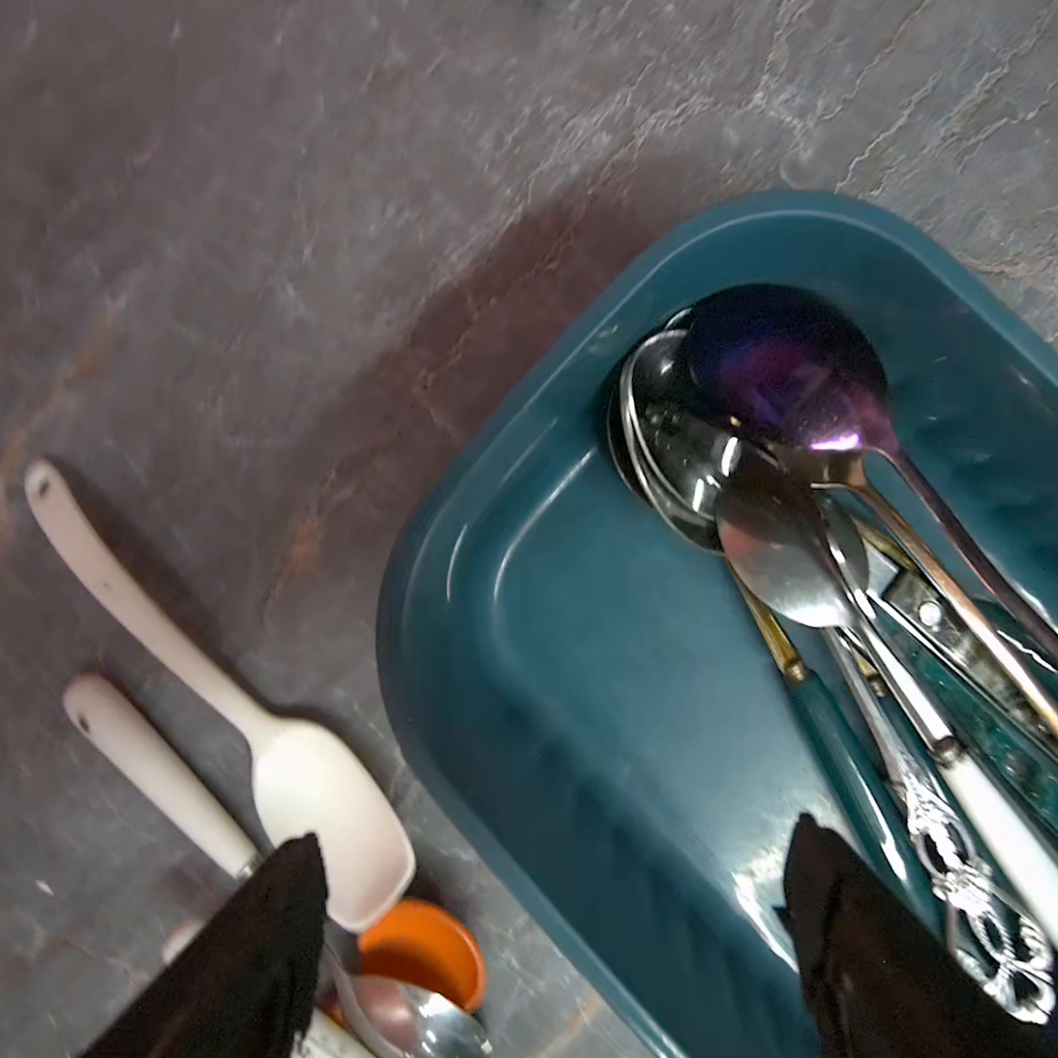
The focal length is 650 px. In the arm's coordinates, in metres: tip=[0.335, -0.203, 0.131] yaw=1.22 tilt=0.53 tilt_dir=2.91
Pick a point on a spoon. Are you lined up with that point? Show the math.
Spoon: pixel (317, 793)
Going straight down, the gripper lands at: (586, 686)
Gap right in the image ≈ -0.085 m
Gap up in the image ≈ -0.031 m
Image right, in the arm's axes = (cos(yaw), sin(yaw)) = (cos(1.22), sin(1.22)) = (0.344, 0.939)
Image up, in the arm's axes = (-sin(yaw), cos(yaw)) = (-0.939, 0.344)
Move = gap right × image right + gap up × image up = -0.085 × (0.344, 0.939) + (-0.031) × (-0.939, 0.344) = (0.000, -0.090) m
Goal = tip + move = (0.335, -0.203) + (0.000, -0.090) = (0.335, -0.293) m
Length of the move = √(0.000² + (-0.090)²) = 0.090 m
Lined up (within 0.02 m)? 0.090 ≥ 0.02, so no
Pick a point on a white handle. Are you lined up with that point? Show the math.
White handle: pixel (66, 527)
Going straight down, the gripper lands at: (586, 686)
Gap right in the image ≈ -0.172 m
Gap up in the image ≈ 0.049 m
Image right, in the arm's axes = (cos(yaw), sin(yaw)) = (cos(1.22), sin(1.22)) = (0.344, 0.939)
Image up, in the arm's axes = (-sin(yaw), cos(yaw)) = (-0.939, 0.344)
Move = gap right × image right + gap up × image up = -0.172 × (0.344, 0.939) + 0.049 × (-0.939, 0.344) = (-0.105, -0.145) m
Goal = tip + move = (0.335, -0.203) + (-0.105, -0.145) = (0.230, -0.348) m
Length of the move = √((-0.105)² + (-0.145)²) = 0.179 m
Lined up (within 0.02 m)? 0.179 ≥ 0.02, so no
